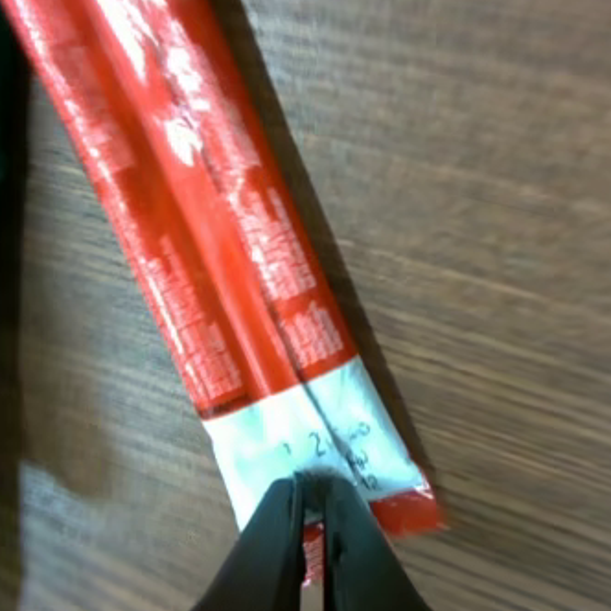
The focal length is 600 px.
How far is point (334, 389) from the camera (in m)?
0.096
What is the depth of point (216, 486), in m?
0.113
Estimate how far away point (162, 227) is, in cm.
9.7
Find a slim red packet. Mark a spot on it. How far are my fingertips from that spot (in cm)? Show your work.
Where the fingertips would meet: pixel (311, 506), depth ≈ 9.5 cm
Slim red packet: pixel (111, 15), depth ≈ 9.4 cm
Ahead = object depth − fingertip depth = 9.4 − 9.5 = -0.1 cm
Right of the fingertips ≈ -3.2 cm
Down from the fingertips ≈ -7.8 cm
Total distance = √(ahead² + right² + down²) = √((-0.1)² + (-3.2)² + (-7.8)²) = 8.4 cm
